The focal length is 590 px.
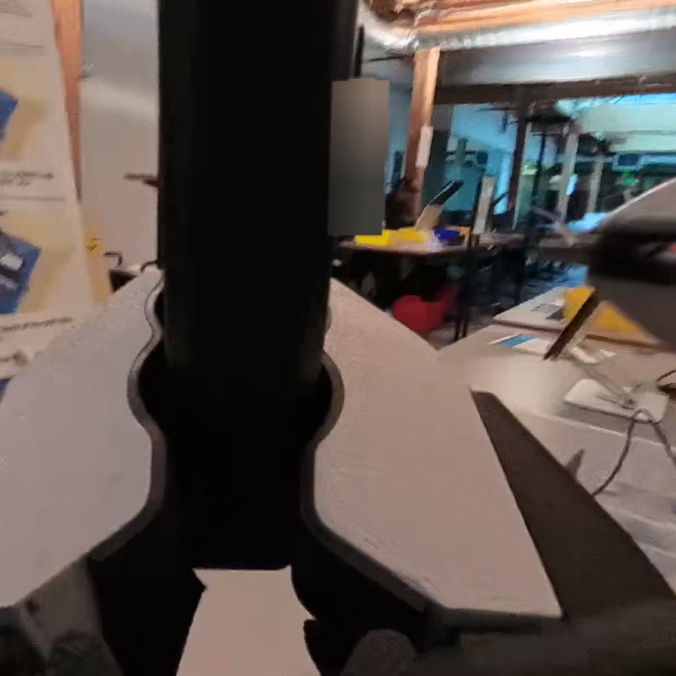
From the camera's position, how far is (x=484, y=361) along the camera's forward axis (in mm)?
1594

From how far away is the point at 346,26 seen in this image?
0.069 meters

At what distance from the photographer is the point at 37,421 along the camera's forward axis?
82mm

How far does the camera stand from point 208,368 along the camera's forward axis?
8.5 centimetres

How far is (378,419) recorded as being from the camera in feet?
0.296

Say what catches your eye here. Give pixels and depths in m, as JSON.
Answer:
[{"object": "long black USB hub", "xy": [251, 0], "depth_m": 0.065}]

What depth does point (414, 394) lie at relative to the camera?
3.77 inches

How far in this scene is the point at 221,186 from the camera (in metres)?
0.074
